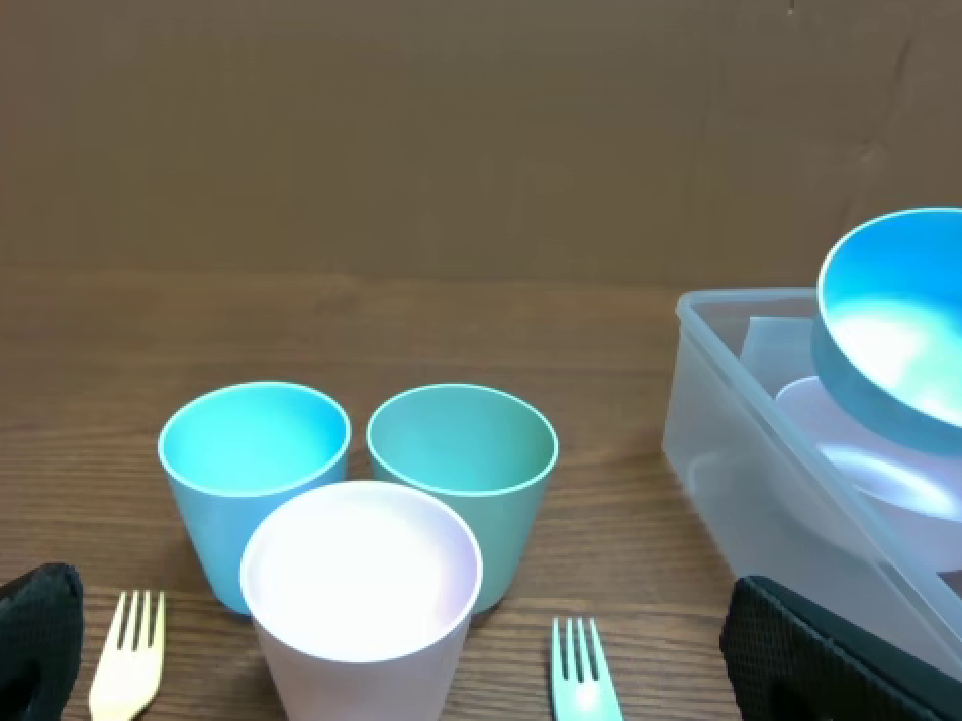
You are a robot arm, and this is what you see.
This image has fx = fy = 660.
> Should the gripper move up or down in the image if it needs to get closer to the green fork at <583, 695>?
down
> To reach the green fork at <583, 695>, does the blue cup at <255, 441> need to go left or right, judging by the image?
right
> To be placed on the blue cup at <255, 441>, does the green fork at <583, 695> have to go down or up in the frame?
up
